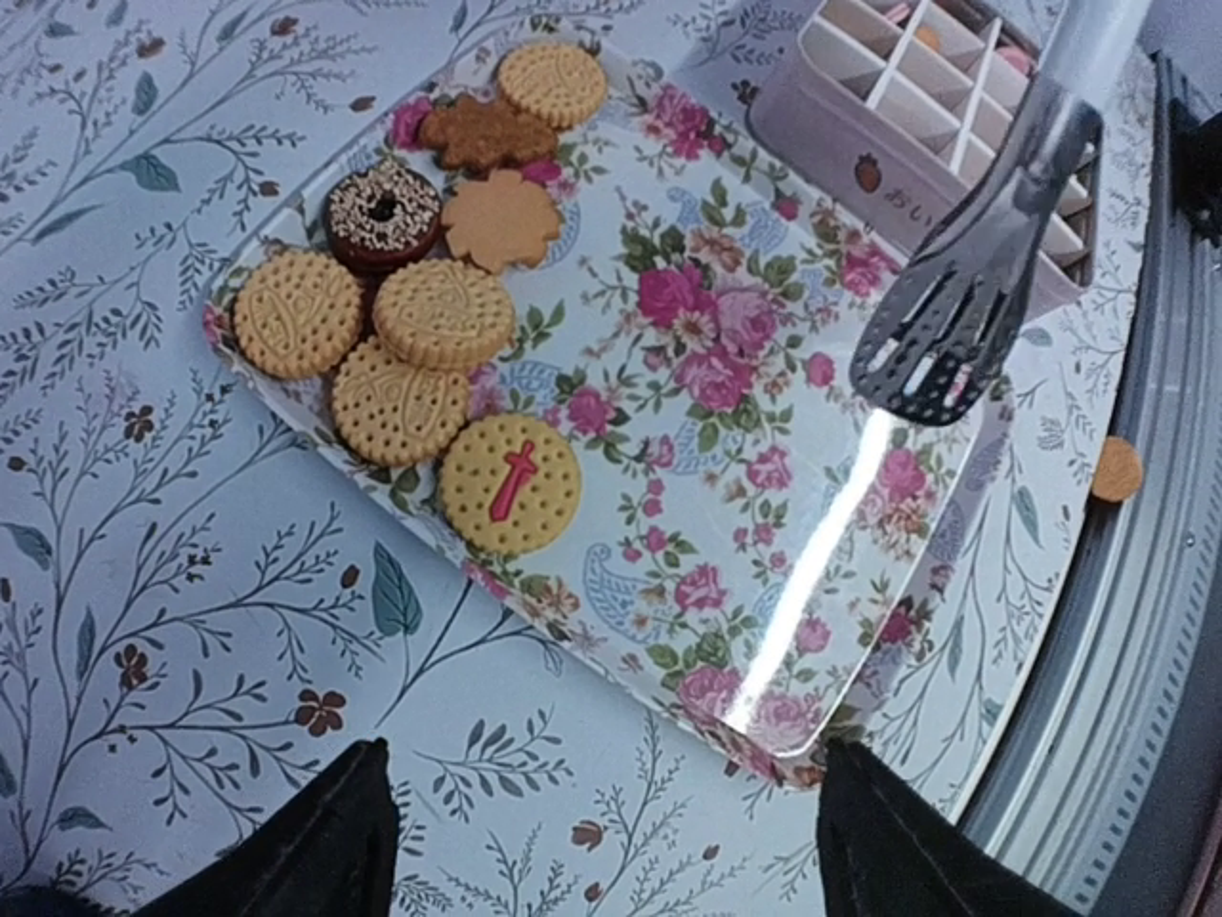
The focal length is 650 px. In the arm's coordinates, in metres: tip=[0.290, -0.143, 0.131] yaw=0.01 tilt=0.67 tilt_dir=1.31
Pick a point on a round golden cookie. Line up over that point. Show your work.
Round golden cookie: at (396, 411)
Where the gripper would land: (531, 671)
Gap right in the picture ≈ -0.049 m
Gap up in the picture ≈ 0.086 m
Picture right, in the arm's axes = (cos(yaw), sin(yaw)) = (cos(0.01), sin(0.01)) = (1.000, 0.010)
Picture up, in the arm's axes = (-sin(yaw), cos(yaw)) = (-0.010, 1.000)
Move = gap right × picture right + gap up × picture up = -0.049 × (1.000, 0.010) + 0.086 × (-0.010, 1.000) = (-0.050, 0.086) m
New position = tip + move = (0.290, -0.143) + (-0.050, 0.086) = (0.240, -0.057) m
Distance to move = √((-0.050)² + 0.086²) = 0.099 m
Already lined up (within 0.02 m)? 0.099 ≥ 0.02, so no
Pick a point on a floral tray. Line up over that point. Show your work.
Floral tray: at (757, 511)
Where the gripper would land: (531, 671)
Gap right in the picture ≈ 0.084 m
Gap up in the picture ≈ 0.057 m
Picture right, in the arm's axes = (cos(yaw), sin(yaw)) = (cos(0.01), sin(0.01)) = (1.000, 0.010)
Picture up, in the arm's axes = (-sin(yaw), cos(yaw)) = (-0.010, 1.000)
Move = gap right × picture right + gap up × picture up = 0.084 × (1.000, 0.010) + 0.057 × (-0.010, 1.000) = (0.083, 0.058) m
New position = tip + move = (0.290, -0.143) + (0.083, 0.058) = (0.373, -0.085) m
Distance to move = √(0.083² + 0.058²) = 0.101 m
Already lined up (within 0.02 m)? 0.101 ≥ 0.02, so no
